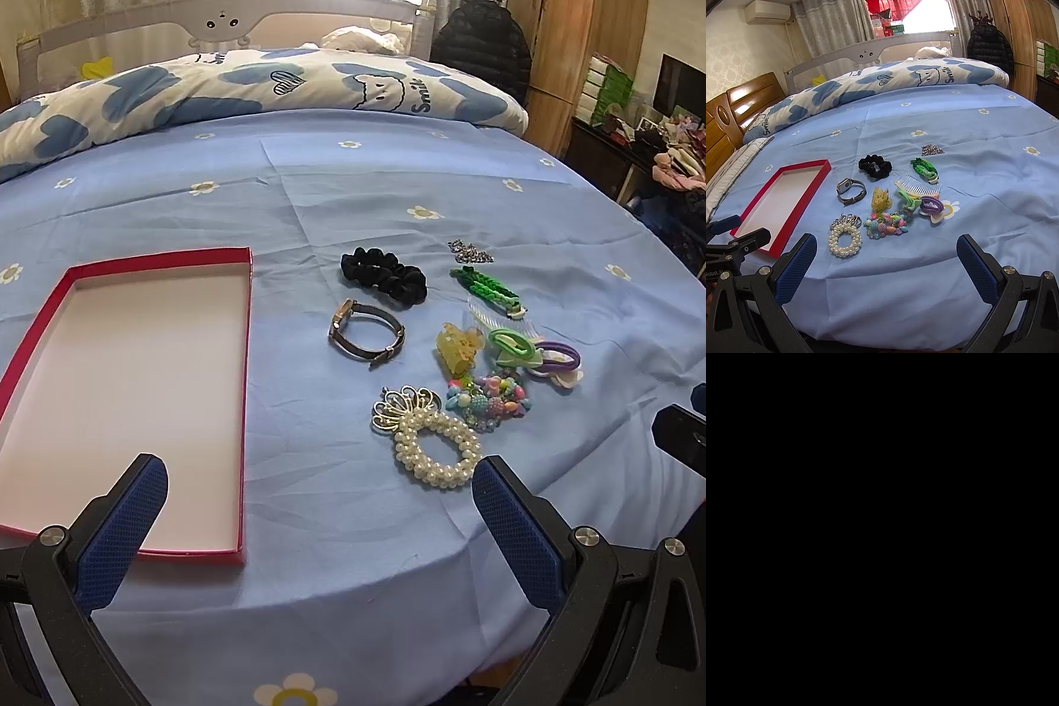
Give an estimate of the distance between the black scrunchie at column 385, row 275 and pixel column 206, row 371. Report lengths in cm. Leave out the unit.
18.8
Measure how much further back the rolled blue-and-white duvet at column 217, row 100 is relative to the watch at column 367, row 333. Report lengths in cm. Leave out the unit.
38.6
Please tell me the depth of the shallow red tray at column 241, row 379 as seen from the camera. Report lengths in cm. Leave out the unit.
26.4
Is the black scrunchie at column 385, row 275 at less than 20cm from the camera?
nope
